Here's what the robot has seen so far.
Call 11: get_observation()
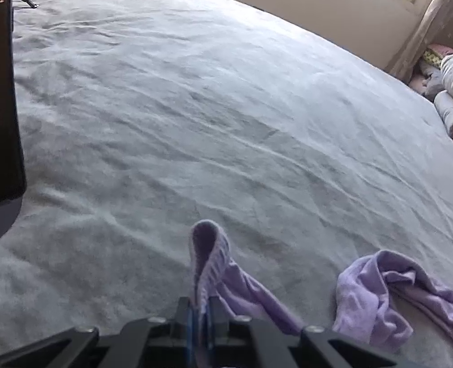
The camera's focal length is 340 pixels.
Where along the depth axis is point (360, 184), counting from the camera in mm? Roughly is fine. Looking through the camera, point (360, 184) is about 379 mm away.
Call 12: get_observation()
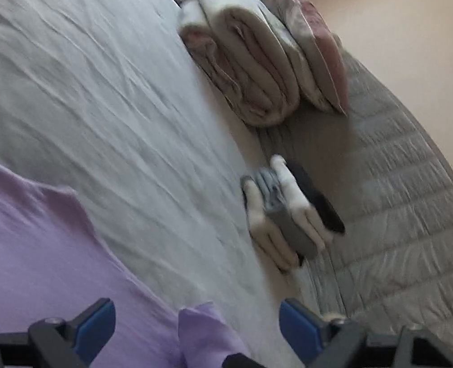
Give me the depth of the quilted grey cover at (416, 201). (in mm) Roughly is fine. The quilted grey cover at (416, 201) is at a depth of 1059 mm.
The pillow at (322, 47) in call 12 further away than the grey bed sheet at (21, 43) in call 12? yes
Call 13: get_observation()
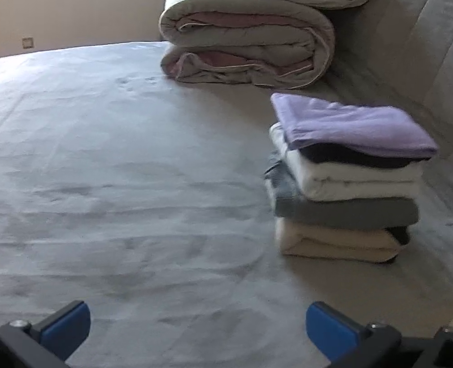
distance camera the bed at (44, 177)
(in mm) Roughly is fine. The distance between the lens and the bed at (44, 177) is 522 mm.
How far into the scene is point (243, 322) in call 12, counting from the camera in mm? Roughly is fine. By my estimate, point (243, 322) in call 12 is 447 mm from the camera.
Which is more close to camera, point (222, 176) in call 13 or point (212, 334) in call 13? Of point (222, 176) in call 13 and point (212, 334) in call 13, the camera is closer to point (212, 334) in call 13.
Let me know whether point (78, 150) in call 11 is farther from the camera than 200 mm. yes
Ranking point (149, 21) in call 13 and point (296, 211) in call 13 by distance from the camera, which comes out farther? Of point (149, 21) in call 13 and point (296, 211) in call 13, the more remote from the camera is point (149, 21) in call 13.
